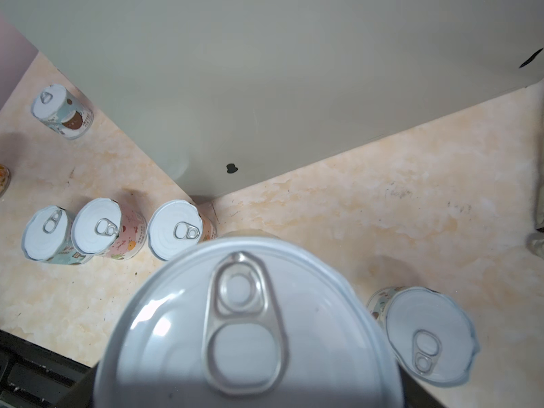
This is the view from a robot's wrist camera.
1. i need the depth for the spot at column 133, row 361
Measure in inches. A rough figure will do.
2 inches
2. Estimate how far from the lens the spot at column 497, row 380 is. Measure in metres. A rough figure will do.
0.27 metres
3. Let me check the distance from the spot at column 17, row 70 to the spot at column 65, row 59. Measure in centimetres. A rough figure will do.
73 centimetres
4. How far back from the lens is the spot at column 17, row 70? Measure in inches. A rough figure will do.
20 inches
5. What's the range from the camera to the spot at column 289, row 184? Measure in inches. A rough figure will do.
14 inches
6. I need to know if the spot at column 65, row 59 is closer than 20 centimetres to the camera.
yep
